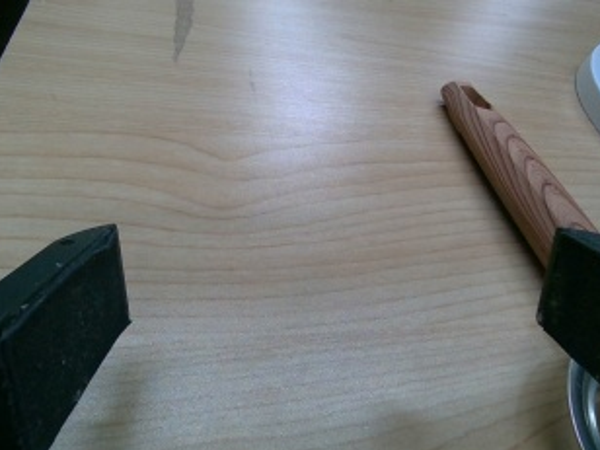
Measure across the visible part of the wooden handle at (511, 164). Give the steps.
Real span ≈ 2.0 cm
Edges: (489, 179), (532, 150)
Apparent span = √((532 - 489)² + (179 - 150)²) = 52 px
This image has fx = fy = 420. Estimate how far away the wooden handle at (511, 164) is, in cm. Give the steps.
Distance from the camera = focal length · real span / apparent span = 420 · 2.0 / 52 = 16.2 cm
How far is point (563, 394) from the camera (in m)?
0.123
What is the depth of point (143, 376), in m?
0.107
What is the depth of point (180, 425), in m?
0.102
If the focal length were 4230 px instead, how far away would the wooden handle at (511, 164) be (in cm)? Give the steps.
Distance from the camera = focal length · real span / apparent span = 4230 · 2.0 / 52 = 162.7 cm
